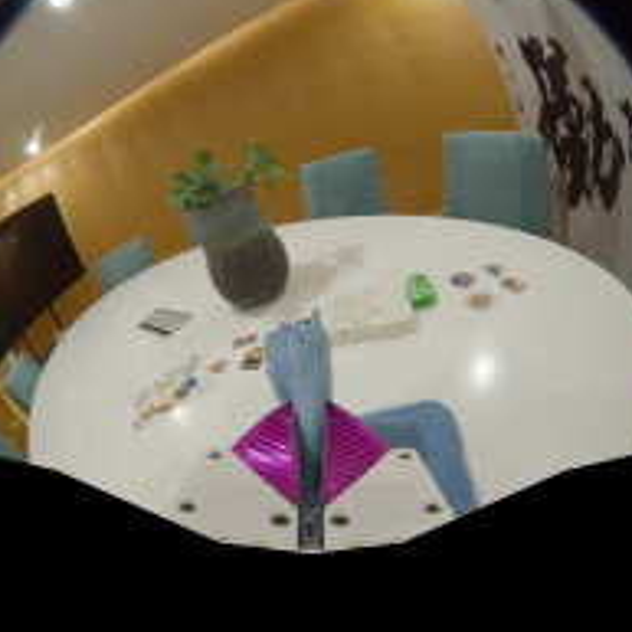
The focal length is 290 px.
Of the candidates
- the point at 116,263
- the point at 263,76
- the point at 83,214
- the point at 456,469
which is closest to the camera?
the point at 456,469

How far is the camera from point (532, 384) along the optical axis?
0.281 meters

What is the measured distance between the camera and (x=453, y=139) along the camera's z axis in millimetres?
927

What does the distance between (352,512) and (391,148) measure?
267.5 centimetres

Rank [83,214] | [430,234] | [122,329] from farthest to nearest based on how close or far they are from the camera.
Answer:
1. [83,214]
2. [122,329]
3. [430,234]

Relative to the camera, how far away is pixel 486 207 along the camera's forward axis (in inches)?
36.50

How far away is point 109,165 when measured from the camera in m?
2.363

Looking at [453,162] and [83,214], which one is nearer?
[453,162]

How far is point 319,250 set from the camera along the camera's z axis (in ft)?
2.905

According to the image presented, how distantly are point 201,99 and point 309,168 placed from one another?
79.87 inches

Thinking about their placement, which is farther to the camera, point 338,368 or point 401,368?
point 338,368

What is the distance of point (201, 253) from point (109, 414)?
1130mm

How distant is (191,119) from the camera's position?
7.681 ft

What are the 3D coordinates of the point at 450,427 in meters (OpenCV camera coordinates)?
(0.143, 0.122, 0.267)

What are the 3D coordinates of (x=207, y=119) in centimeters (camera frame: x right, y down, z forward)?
(-115.7, -207.1, 236.1)

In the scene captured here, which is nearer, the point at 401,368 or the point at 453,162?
the point at 401,368

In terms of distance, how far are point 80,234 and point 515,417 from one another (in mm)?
4130

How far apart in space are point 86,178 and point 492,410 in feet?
13.263

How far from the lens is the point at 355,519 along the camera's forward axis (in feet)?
0.226

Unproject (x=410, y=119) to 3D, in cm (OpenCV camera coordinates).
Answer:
(80.9, -161.8, 187.9)

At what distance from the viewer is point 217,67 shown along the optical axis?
6.570 feet

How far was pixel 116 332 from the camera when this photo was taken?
37.63 inches

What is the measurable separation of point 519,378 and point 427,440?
0.162 meters
